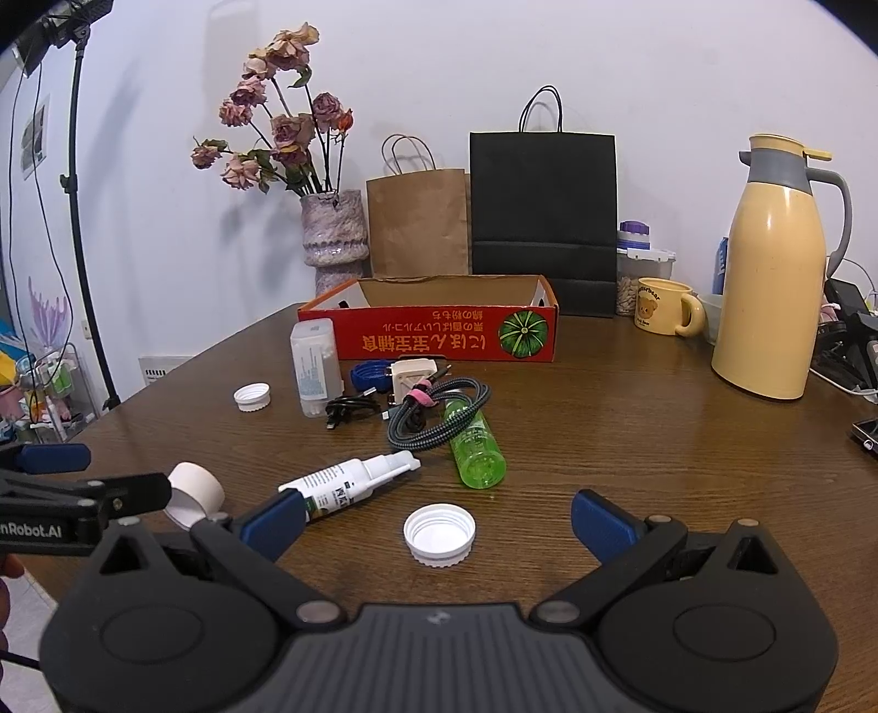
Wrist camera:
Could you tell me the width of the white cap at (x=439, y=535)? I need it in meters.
roughly 0.042 m
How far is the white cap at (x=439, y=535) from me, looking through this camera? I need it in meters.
roughly 0.222 m
